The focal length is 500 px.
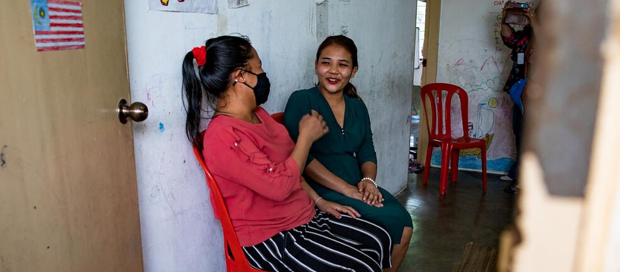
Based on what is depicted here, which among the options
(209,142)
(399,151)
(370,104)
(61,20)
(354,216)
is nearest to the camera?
(61,20)

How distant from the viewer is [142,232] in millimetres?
1647

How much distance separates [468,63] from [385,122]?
1.52 meters

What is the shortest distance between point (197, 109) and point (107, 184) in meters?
0.46

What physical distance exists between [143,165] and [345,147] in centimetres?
93

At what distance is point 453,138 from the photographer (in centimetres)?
431

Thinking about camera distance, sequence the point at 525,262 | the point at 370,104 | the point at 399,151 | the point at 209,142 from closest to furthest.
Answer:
the point at 525,262, the point at 209,142, the point at 370,104, the point at 399,151

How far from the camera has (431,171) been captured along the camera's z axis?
4.77 meters

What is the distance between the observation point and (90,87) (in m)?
1.27

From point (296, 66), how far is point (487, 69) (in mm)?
2755

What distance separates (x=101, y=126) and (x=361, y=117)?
1.27 metres

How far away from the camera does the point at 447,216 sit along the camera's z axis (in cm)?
353

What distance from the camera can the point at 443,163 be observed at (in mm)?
3995

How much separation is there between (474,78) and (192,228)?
137 inches

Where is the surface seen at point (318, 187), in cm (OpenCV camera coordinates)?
(3, 21, 212)

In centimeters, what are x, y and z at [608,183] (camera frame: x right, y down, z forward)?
(14, 2, 24)

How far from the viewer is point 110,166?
1383mm

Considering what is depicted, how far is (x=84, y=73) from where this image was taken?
49.1 inches

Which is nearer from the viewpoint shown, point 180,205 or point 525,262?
point 525,262

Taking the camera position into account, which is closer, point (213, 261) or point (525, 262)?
point (525, 262)

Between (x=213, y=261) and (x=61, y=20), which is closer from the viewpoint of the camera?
(x=61, y=20)

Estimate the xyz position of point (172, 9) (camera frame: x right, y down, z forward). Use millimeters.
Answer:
(-447, -411, 1637)

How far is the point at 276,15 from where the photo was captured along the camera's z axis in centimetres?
219
